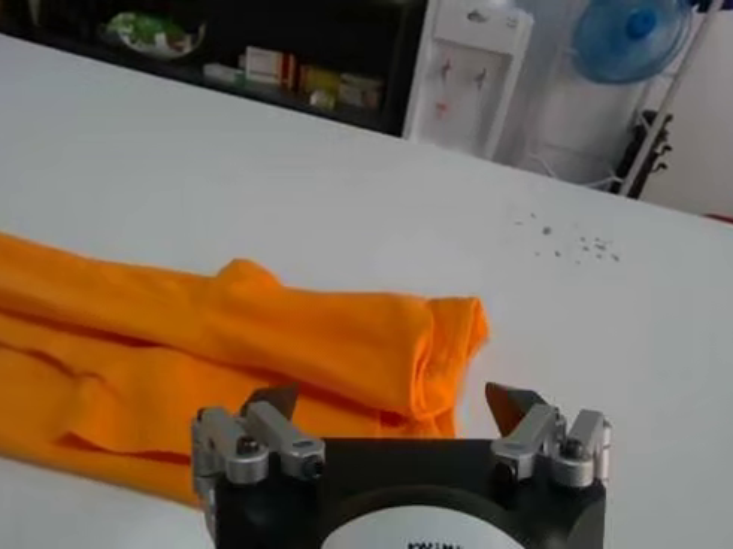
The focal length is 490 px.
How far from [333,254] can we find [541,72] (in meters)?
1.621

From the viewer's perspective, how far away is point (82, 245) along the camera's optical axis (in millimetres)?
364

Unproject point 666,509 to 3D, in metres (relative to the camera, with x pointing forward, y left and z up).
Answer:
(0.259, -0.161, -0.126)

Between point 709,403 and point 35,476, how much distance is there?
402 millimetres

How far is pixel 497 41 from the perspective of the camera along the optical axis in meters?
1.363

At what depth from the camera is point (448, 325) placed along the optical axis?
1.061 feet

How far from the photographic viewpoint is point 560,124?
1812mm

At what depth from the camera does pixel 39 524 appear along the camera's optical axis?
0.207m

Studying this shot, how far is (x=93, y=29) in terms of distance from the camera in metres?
1.895

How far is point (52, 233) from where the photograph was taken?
14.54 inches

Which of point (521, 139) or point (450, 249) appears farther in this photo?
point (521, 139)

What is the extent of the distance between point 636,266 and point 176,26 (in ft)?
6.540

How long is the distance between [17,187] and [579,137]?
6.002ft

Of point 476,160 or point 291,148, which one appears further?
point 476,160

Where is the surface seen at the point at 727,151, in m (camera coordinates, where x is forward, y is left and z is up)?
(1.715, -1.285, 0.438)

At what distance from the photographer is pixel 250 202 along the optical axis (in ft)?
1.485

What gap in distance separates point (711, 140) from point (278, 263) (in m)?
1.910

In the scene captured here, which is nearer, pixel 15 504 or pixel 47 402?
pixel 15 504

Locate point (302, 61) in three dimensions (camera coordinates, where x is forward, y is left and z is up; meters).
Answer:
(1.878, 0.246, 0.817)

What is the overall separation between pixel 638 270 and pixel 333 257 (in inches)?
11.51

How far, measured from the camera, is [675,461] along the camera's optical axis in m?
0.285

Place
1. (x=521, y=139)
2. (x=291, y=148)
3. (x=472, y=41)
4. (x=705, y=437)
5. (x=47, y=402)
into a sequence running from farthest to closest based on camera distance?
(x=521, y=139), (x=472, y=41), (x=291, y=148), (x=705, y=437), (x=47, y=402)

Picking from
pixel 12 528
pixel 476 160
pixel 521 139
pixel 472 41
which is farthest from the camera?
pixel 521 139
